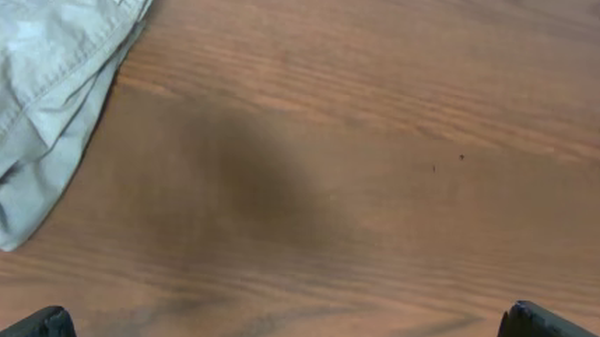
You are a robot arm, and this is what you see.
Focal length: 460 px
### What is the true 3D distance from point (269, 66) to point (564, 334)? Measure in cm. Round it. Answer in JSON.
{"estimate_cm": 42}

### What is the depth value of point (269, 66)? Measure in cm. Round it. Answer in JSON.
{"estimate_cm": 47}

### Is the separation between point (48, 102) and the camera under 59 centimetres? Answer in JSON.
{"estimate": true}

